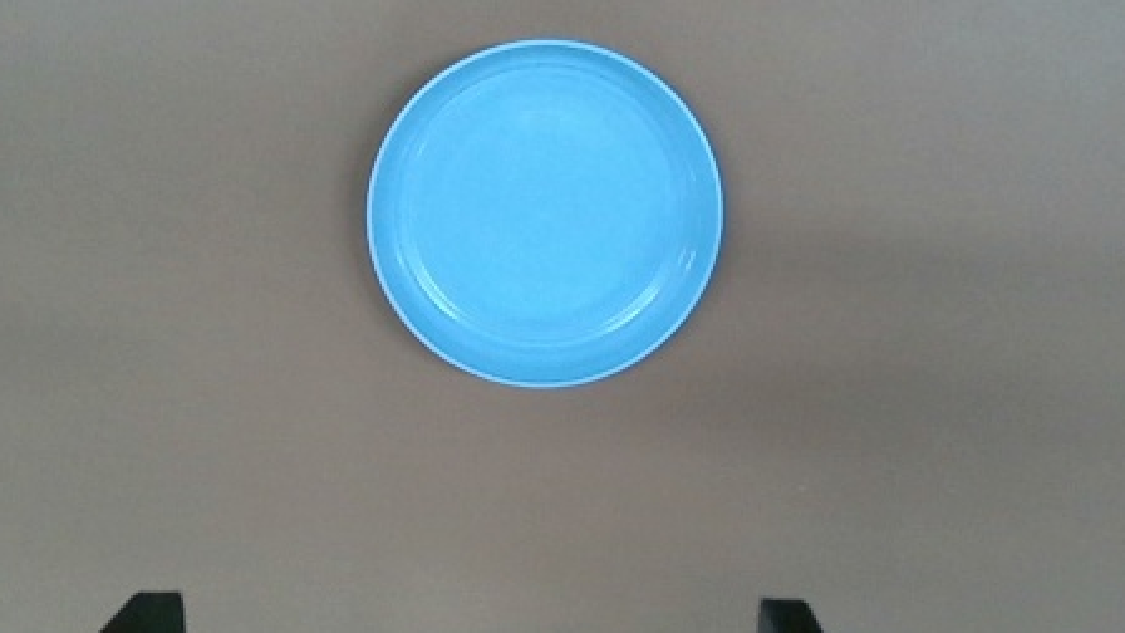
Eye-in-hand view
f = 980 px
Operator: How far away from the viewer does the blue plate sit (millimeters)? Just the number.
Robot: 555
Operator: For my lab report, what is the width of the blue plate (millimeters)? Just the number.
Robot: 200
